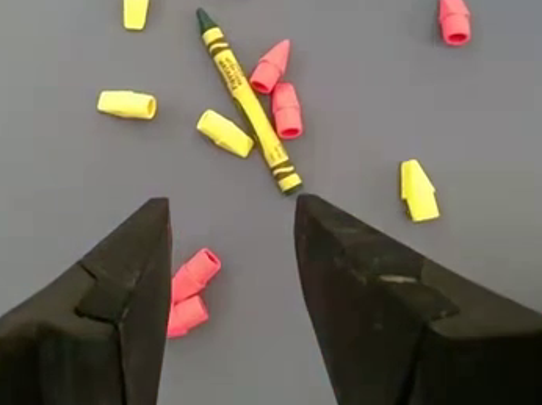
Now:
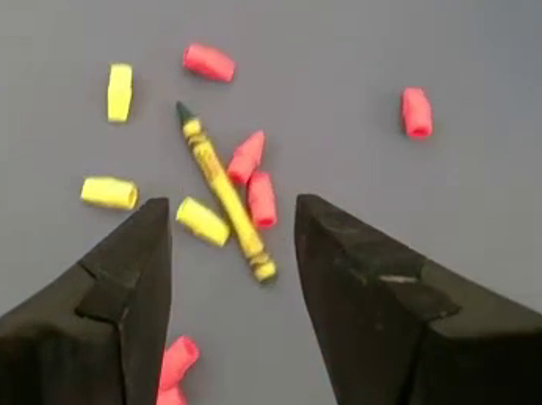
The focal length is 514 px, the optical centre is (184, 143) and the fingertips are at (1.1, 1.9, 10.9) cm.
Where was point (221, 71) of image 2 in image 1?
out of view
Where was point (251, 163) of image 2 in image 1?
[275, 72]
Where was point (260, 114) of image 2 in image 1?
[286, 21]
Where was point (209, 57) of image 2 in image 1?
out of view
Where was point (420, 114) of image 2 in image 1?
[458, 22]
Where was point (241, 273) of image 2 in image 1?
[265, 183]
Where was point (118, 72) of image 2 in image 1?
out of view
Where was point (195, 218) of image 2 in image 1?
[216, 128]
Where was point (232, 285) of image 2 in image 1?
[255, 198]
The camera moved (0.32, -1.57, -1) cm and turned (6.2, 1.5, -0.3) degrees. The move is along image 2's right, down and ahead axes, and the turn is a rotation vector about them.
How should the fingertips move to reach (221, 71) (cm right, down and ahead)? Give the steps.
Same point in image 1: out of view, so can't triangulate
Depth by eye ≈ 24.6 cm
Right of the camera = (x - centre x) * depth / focal length = (221 - 184) * 24.6 / 514 = 1.8 cm
Down from the camera = (y - centre y) * depth / focal length = (71 - 143) * 24.6 / 514 = -3.4 cm
From the fingertips = (right, down, depth) - fingertips = (1.8, -3.4, 24.6) - (1.1, 1.9, 10.9) = (0.7, -5.3, 13.7) cm
Between the fingers? no
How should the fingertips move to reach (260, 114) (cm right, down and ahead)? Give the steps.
Same point in image 1: (286, 21)
Lens distortion: small
Corrected for the turn = (286, 21) rotated by (-6.2, -1.5, 0.3) degrees = (271, 79)
Parallax in y = 79 - 114 = -35 px
Pixels from centre = 79 - 143 = -64 px
Depth = (focal length * move down - pixels from centre * move ahead) / parallax = (514 * (-1.57) - (-64) * (-1)) / (-35) = (-806.98 - 64) / (-35) = -870.98 / (-35) = 24.9 cm
Right of the camera = (x - centre x) * depth / focal length = (260 - 184) * 24.9 / 514 = 3.7 cm
Down from the camera = (y - centre y) * depth / focal length = (114 - 143) * 24.9 / 514 = -1.4 cm
From the fingertips = (right, down, depth) - fingertips = (3.7, -1.4, 24.9) - (1.1, 1.9, 10.9) = (2.6, -3.3, 14.0) cm
Between the fingers? no
